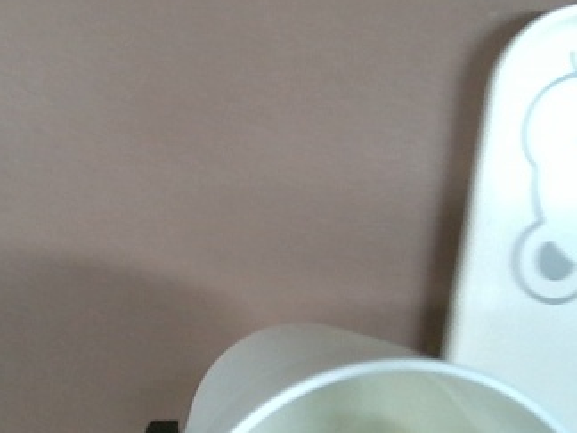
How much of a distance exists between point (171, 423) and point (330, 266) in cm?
10.1

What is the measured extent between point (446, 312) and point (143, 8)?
152 millimetres

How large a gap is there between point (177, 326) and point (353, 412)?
0.252 feet

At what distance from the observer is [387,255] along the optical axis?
0.251 m

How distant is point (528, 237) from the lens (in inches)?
10.03

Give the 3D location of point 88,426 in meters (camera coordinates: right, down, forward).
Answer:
(-0.072, 0.075, 0.240)

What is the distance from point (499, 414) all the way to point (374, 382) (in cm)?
3.5

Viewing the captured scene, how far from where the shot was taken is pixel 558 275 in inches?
10.15

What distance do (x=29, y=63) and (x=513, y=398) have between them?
18.0 cm

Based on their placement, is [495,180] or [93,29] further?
[495,180]

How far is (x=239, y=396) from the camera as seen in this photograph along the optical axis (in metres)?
0.145

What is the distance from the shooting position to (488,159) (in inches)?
9.84

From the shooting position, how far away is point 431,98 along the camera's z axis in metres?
0.249

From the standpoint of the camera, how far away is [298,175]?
0.244 meters

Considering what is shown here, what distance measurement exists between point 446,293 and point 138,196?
0.116 m

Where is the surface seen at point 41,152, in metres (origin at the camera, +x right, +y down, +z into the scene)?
(-0.085, -0.022, 0.231)

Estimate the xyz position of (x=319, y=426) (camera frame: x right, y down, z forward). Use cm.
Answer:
(0.8, 5.9, 19.4)

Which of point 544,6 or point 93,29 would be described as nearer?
point 93,29

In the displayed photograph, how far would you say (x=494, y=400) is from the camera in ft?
0.545

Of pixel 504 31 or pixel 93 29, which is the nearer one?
pixel 93 29

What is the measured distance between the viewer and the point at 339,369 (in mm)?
137
